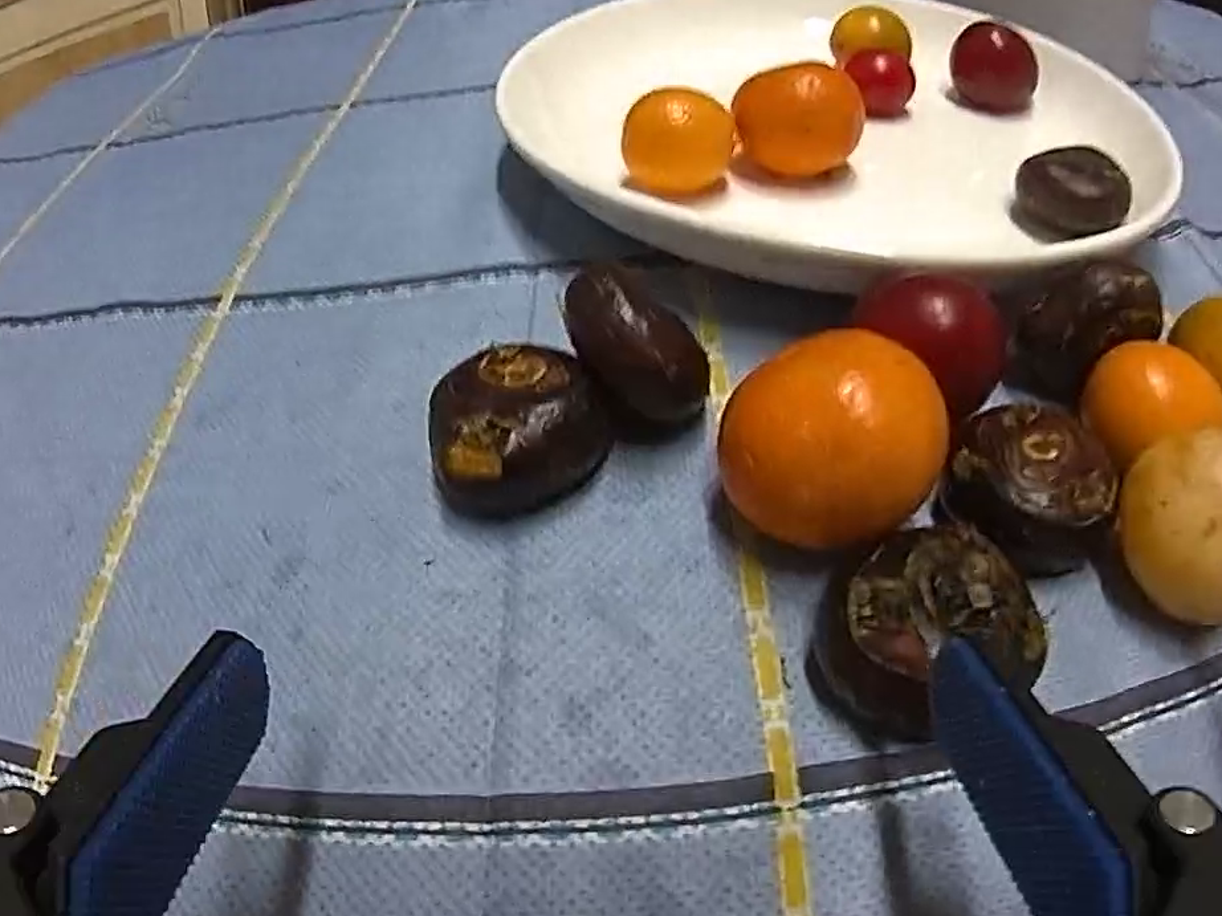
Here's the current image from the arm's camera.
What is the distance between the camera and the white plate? The depth is 10.3 inches.
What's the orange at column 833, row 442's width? About 1.8 inches across.
